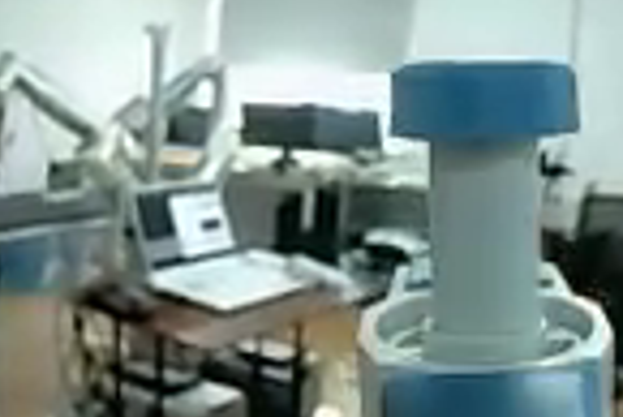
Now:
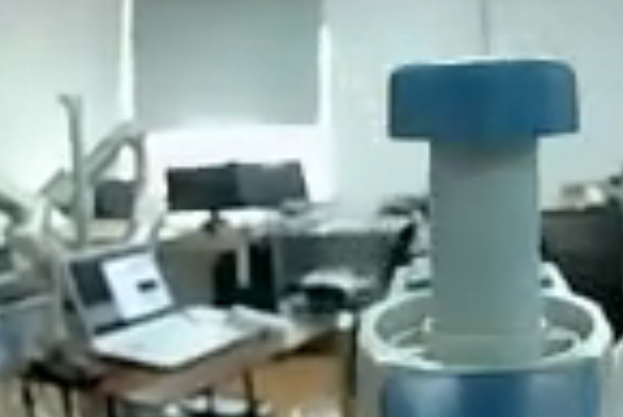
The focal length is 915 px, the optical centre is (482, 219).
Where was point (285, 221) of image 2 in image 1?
[356, 169]
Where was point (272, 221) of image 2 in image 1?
[343, 167]
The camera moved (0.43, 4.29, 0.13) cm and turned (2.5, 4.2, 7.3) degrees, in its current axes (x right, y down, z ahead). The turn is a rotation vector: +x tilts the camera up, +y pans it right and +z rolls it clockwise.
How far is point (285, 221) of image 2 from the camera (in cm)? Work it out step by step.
Same point in image 1: (356, 169)
Lens distortion: small
Corrected for the turn = (356, 169) rotated by (-2.5, -4.2, -7.3) degrees = (284, 229)
Shift in y = 229 - 221 = 8 px, too small to triangulate
Estimated depth ≈ 557.3 cm
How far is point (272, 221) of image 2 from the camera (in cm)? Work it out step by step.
Same point in image 1: (343, 167)
Lens distortion: small
Corrected for the turn = (343, 167) rotated by (-2.5, -4.2, -7.3) degrees = (271, 229)
Shift in y = 229 - 221 = 8 px, too small to triangulate
Estimated depth ≈ 560.6 cm
